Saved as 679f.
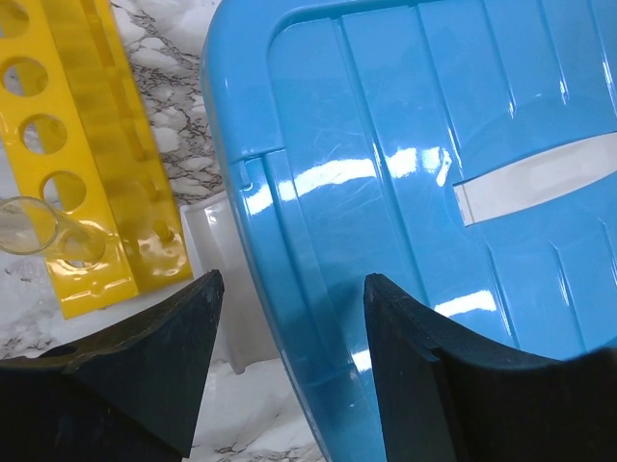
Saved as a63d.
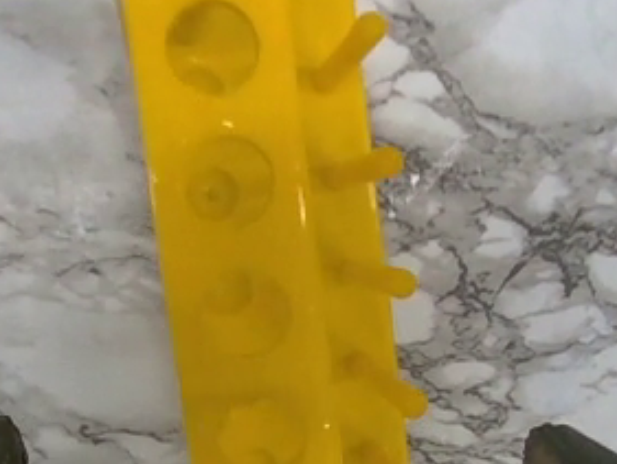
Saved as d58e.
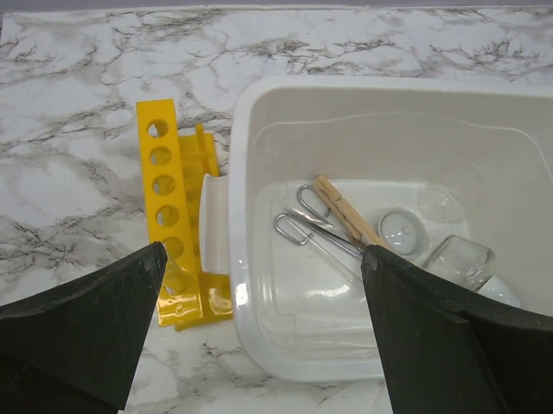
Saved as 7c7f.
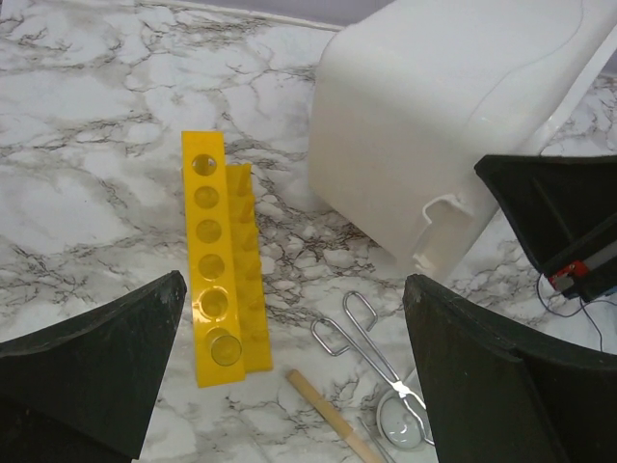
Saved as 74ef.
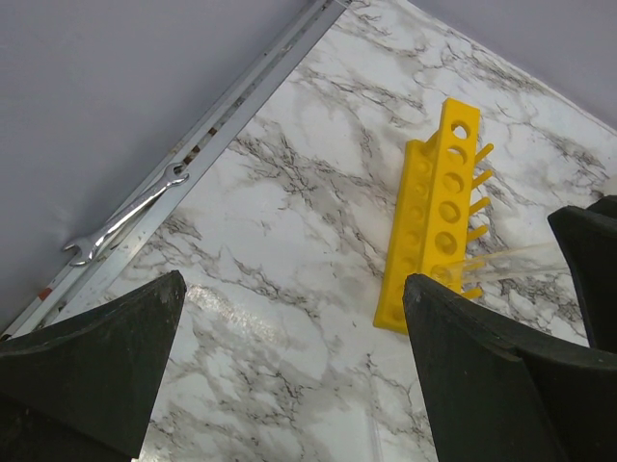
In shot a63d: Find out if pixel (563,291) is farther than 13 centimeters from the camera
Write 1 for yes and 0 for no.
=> 1
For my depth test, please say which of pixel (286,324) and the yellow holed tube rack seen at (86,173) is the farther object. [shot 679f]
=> the yellow holed tube rack seen at (86,173)
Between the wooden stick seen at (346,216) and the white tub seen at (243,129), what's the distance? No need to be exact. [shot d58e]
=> 20 centimeters
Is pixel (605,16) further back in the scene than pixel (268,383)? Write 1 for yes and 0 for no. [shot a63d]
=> 1
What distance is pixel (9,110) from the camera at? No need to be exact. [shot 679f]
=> 20 centimeters
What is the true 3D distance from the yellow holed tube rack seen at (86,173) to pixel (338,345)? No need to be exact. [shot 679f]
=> 16 centimeters
